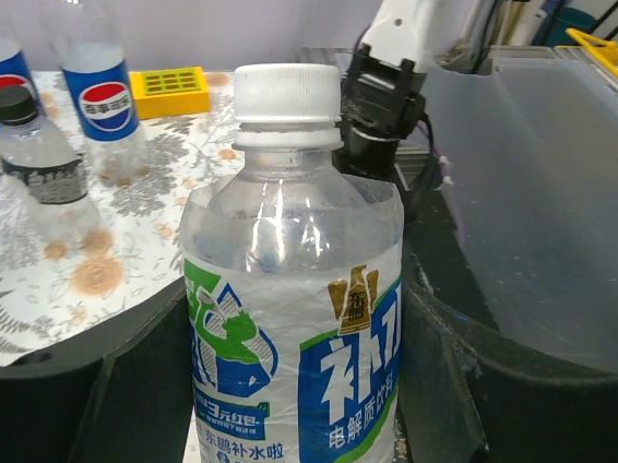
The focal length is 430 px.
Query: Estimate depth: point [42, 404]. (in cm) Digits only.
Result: 5.4
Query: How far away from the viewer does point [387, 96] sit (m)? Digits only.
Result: 0.418
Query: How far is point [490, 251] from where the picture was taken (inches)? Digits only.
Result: 18.8
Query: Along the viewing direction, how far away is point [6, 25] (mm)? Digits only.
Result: 371
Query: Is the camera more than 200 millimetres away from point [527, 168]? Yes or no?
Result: yes
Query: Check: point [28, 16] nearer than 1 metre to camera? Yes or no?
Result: yes
